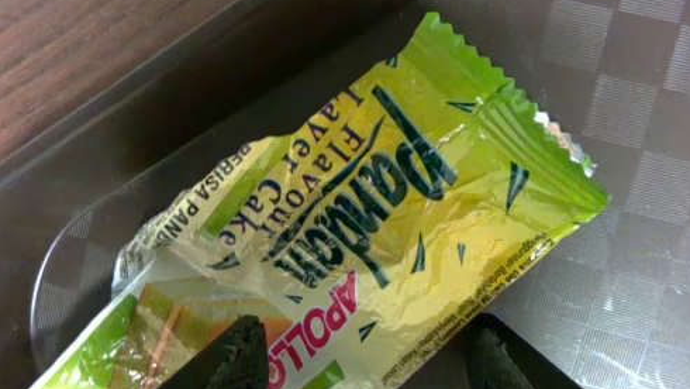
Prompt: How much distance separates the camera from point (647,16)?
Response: 9 centimeters.

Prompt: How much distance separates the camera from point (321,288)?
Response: 9 centimeters.

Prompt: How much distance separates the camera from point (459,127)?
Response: 8 centimeters.

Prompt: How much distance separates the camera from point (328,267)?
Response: 8 centimeters.

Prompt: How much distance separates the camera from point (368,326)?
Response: 8 centimeters.

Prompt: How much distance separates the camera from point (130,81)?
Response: 10 centimeters.

